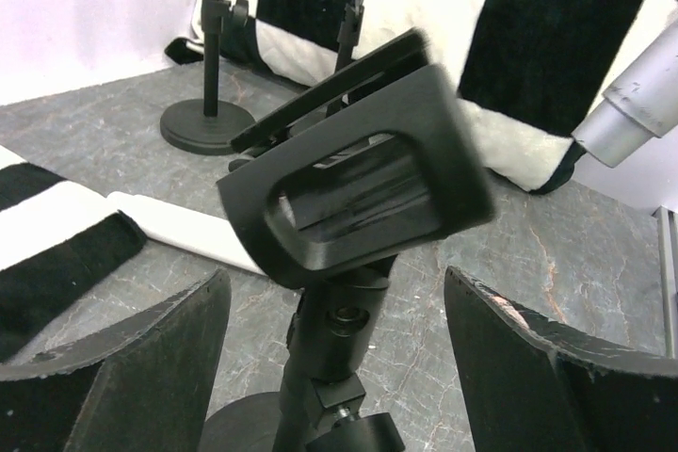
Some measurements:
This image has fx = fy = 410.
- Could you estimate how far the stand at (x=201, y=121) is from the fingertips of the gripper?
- 38.5 cm, roughly.
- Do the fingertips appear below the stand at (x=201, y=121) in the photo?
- Yes.
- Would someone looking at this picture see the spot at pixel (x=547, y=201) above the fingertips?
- Yes.
